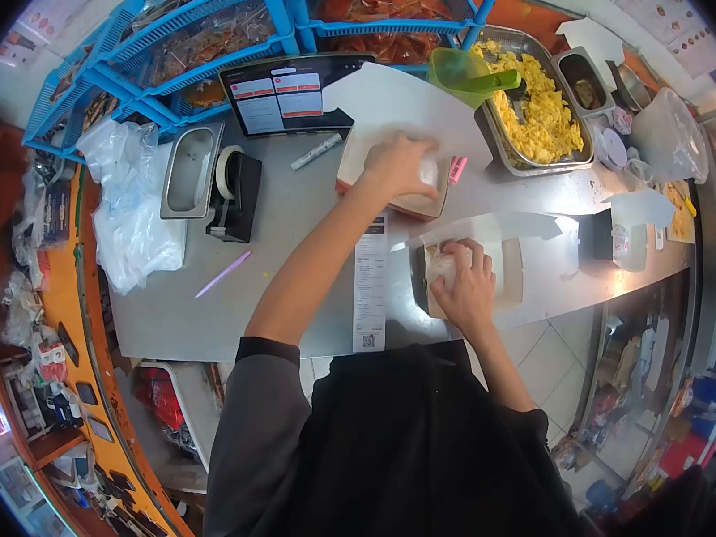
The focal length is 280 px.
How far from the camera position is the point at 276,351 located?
0.298 meters

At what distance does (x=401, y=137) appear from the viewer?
356 millimetres

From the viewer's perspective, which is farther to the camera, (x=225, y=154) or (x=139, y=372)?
(x=139, y=372)

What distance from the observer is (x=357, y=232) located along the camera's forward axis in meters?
0.310

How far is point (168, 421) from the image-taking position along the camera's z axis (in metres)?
0.935

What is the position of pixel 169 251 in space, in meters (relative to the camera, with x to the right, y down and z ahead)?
(-0.364, -0.033, 0.443)

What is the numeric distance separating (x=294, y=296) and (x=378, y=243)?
22.9cm

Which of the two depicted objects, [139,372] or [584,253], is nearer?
[584,253]

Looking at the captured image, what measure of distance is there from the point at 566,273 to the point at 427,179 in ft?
1.196

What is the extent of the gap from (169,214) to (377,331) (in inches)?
16.48

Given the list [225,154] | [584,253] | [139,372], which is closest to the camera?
[225,154]

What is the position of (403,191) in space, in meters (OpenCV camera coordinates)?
(0.059, -0.100, 0.349)

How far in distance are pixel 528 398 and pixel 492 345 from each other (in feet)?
0.347

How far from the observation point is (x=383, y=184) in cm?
31.5

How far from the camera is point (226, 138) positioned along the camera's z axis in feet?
1.518

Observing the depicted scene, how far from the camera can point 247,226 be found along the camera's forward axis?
471mm

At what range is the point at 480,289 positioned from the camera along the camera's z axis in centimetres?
38.7

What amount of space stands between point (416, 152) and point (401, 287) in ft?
0.737

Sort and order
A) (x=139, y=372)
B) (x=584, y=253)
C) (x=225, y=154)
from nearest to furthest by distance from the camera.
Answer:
1. (x=225, y=154)
2. (x=584, y=253)
3. (x=139, y=372)

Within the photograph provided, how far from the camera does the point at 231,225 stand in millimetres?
431

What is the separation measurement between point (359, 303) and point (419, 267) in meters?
0.120

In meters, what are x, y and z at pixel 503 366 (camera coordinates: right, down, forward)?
(0.207, 0.139, 0.335)
